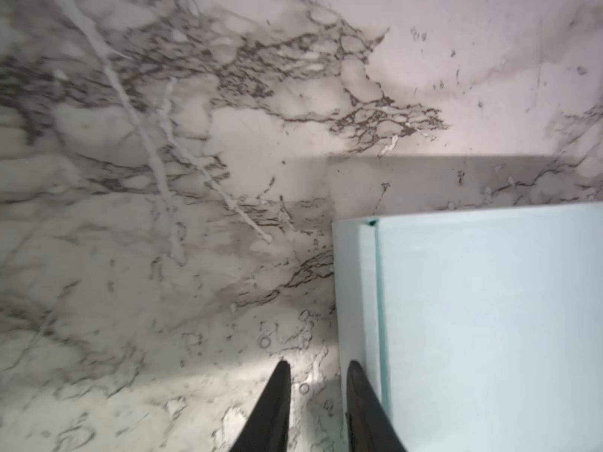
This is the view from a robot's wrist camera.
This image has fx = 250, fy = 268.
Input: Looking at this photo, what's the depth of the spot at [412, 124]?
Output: approx. 13.6 centimetres
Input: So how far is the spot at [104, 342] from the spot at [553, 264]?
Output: approx. 19.4 centimetres
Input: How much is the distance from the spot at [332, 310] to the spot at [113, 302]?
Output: approx. 9.8 centimetres
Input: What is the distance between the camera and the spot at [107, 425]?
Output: approx. 11.2 centimetres
